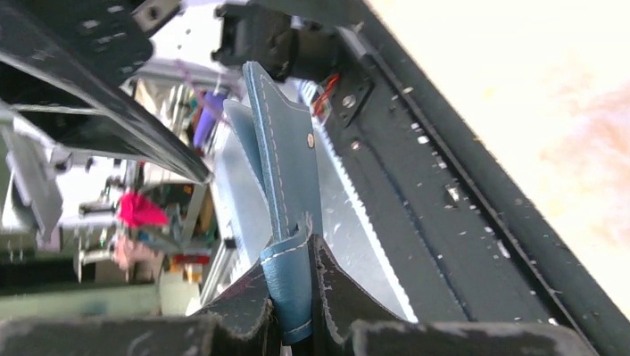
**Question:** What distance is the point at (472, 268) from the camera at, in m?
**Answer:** 0.317 m

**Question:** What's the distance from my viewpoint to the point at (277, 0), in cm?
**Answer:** 17.1 cm

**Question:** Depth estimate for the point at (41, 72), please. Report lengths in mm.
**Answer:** 112 mm

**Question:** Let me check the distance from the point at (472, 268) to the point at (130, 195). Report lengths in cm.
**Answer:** 281.0 cm

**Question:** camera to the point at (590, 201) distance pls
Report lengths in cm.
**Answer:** 24.5 cm

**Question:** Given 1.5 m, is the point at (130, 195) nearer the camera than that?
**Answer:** Nope

